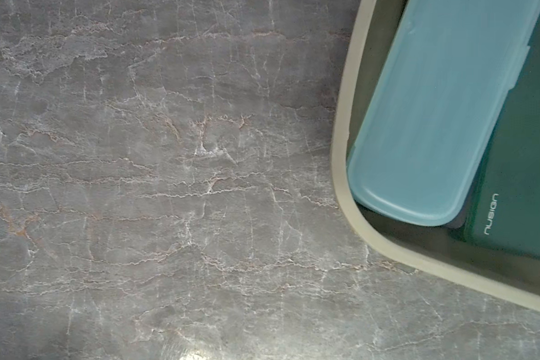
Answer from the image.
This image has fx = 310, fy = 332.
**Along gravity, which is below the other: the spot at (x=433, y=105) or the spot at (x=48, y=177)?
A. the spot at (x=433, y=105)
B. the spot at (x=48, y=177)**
B. the spot at (x=48, y=177)

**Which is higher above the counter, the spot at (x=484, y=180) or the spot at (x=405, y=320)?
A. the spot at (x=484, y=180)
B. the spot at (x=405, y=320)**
A. the spot at (x=484, y=180)

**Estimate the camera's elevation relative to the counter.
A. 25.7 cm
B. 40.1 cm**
A. 25.7 cm

